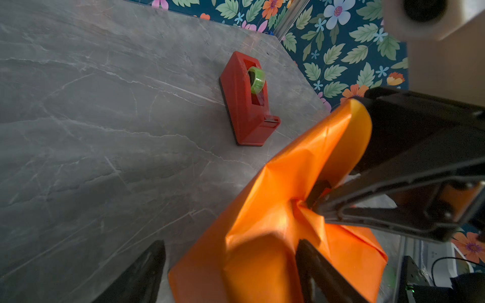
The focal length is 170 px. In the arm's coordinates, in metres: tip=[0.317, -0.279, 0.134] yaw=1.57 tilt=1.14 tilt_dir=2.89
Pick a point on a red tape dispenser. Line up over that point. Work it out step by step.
Red tape dispenser: pixel (243, 82)
Spot straight below the gripper: (181, 263)
Offset right in the picture ≈ 0.046 m
Offset up in the picture ≈ 0.245 m
Picture right, in the arm's axes = (cos(yaw), sin(yaw)) = (cos(1.57), sin(1.57)) = (0.001, 1.000)
Picture up, in the arm's axes = (-sin(yaw), cos(yaw)) = (-1.000, 0.001)
Move = offset right × picture right + offset up × picture up = 0.046 × (0.001, 1.000) + 0.245 × (-1.000, 0.001) = (-0.245, 0.046) m
New position = tip + move = (0.317, -0.279) + (-0.245, 0.046) = (0.072, -0.233) m
Length of the move = √((-0.245)² + 0.046²) = 0.249 m
Lined up to begin with (within 0.02 m)? 0.249 ≥ 0.02, so no
